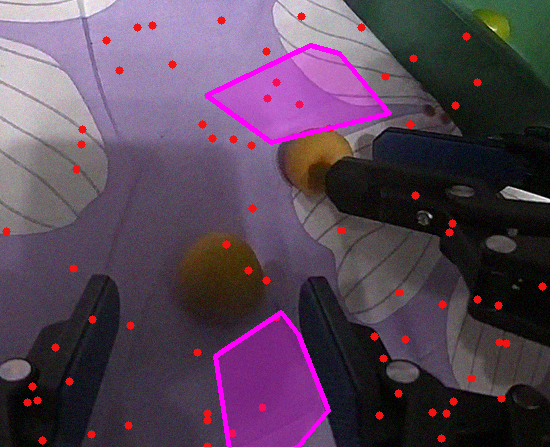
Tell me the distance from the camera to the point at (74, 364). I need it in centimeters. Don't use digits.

Eight centimetres

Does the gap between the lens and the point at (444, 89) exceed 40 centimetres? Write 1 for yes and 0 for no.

0

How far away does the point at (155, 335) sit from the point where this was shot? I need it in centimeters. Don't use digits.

Thirteen centimetres

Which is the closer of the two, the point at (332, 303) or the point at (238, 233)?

The point at (332, 303)

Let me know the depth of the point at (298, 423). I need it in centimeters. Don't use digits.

Thirteen centimetres

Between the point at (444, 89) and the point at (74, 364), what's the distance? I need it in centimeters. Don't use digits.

Eighteen centimetres

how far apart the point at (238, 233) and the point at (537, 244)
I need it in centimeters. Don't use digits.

Ten centimetres

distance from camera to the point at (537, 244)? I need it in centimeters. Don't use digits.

Eight centimetres

